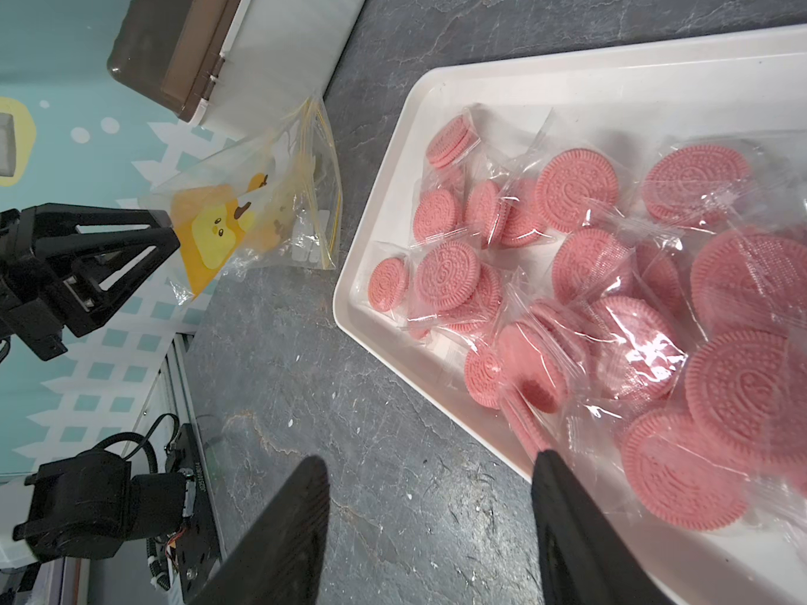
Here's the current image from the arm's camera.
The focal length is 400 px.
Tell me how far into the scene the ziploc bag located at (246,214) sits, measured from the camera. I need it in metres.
0.35 m.
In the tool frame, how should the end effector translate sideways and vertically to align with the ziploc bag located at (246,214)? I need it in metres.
0.16 m to the left, 0.04 m down.
